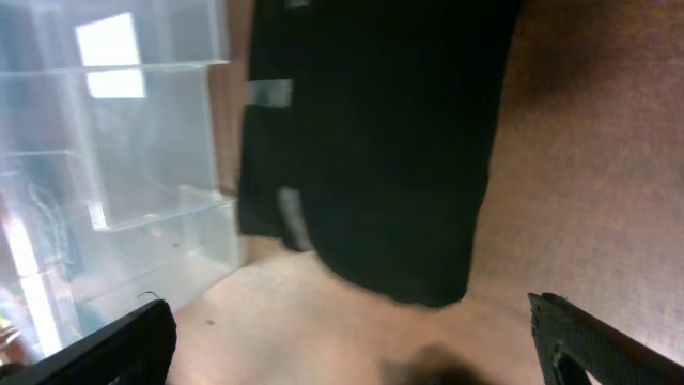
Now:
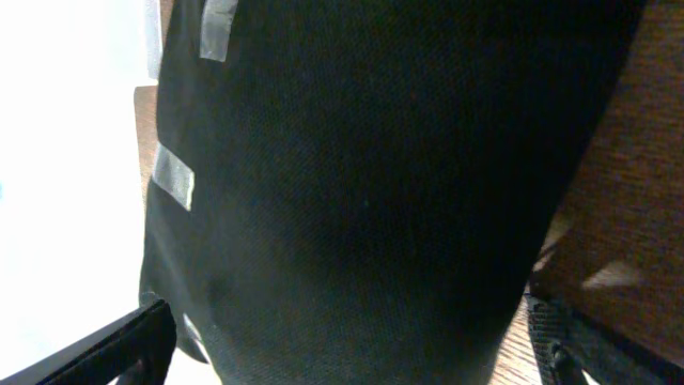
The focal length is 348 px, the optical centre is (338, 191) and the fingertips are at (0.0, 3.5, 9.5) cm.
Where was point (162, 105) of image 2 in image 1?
[256, 53]
